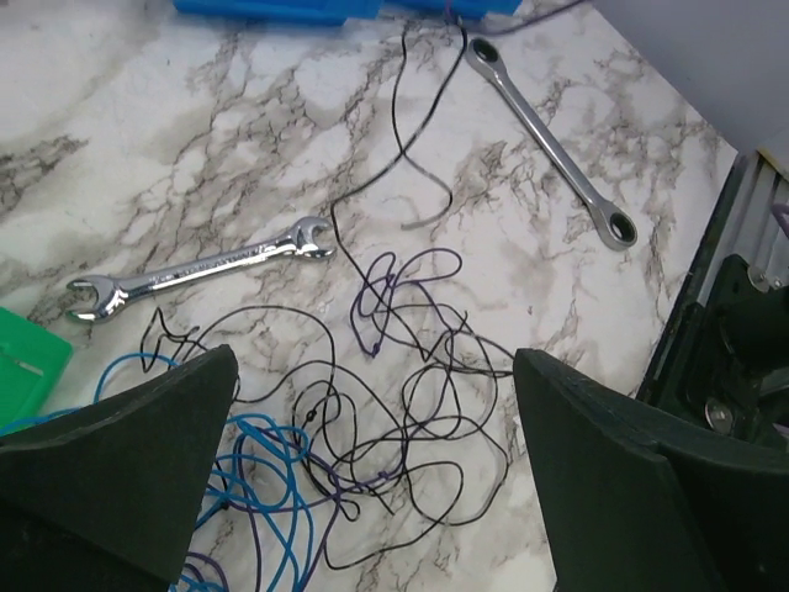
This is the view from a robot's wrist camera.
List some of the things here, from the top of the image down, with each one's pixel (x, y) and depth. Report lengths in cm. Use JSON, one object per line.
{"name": "silver ratcheting wrench", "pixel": [614, 227], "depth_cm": 42.3}
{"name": "silver ratcheting wrench", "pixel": [112, 295], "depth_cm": 24.2}
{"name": "green plastic bin", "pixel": [33, 359], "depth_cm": 19.0}
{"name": "black cable", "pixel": [147, 363], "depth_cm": 24.2}
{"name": "black cable", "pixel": [360, 443], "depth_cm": 27.0}
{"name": "blue cable", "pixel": [289, 445], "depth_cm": 22.6}

